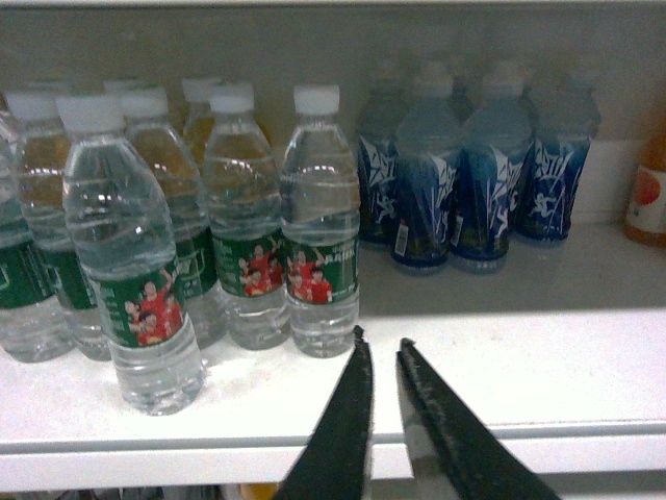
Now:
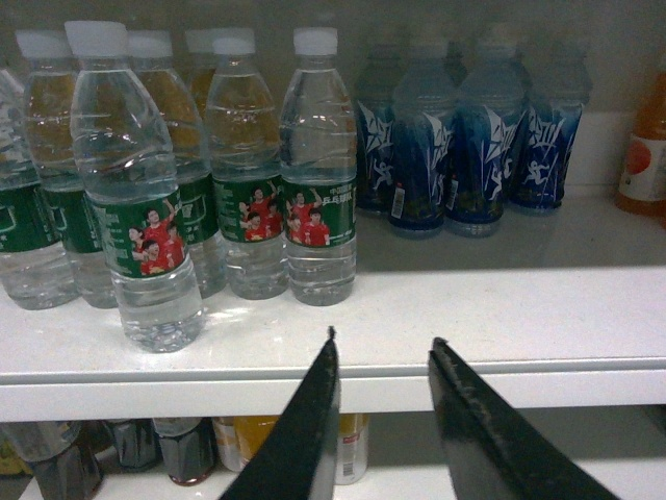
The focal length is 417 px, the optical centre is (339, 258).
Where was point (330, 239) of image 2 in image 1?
[332, 295]
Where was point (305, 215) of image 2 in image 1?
[307, 272]
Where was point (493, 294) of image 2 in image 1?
[499, 343]
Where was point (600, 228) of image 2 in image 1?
[608, 262]
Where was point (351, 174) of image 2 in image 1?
[353, 230]
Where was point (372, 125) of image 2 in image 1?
[374, 160]
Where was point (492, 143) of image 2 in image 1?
[498, 182]
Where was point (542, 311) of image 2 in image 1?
[550, 364]
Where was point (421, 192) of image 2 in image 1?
[425, 230]
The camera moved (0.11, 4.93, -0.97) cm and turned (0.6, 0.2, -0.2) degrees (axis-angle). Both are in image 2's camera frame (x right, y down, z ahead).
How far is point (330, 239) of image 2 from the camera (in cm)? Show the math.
In image 1: (332, 295)
Lens distortion: small
With the camera's turn undone = (332, 295) rotated by (-0.6, -0.2, 0.2) degrees = (330, 299)
Shift in y = 299 - 239 = 60 px
Pixels from centre = 299 - 258 = 41 px
Depth = (focal length · move down - pixels from centre · move ahead) / shift = (417 · 4.93 - 41 · (-0.97)) / 60 = (2055.81 - (-39.77)) / 60 = 2095.58 / 60 = 34.9 cm
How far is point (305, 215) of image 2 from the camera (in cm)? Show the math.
In image 1: (307, 272)
Lens distortion: small
With the camera's turn undone = (307, 272) rotated by (-0.6, -0.2, 0.2) degrees = (305, 276)
Shift in y = 276 - 215 = 61 px
Pixels from centre = 276 - 258 = 18 px
Depth = (focal length · move down - pixels from centre · move ahead) / shift = (417 · 4.93 - 18 · (-0.97)) / 61 = (2055.81 - (-17.46)) / 61 = 2073.27 / 61 = 34.0 cm
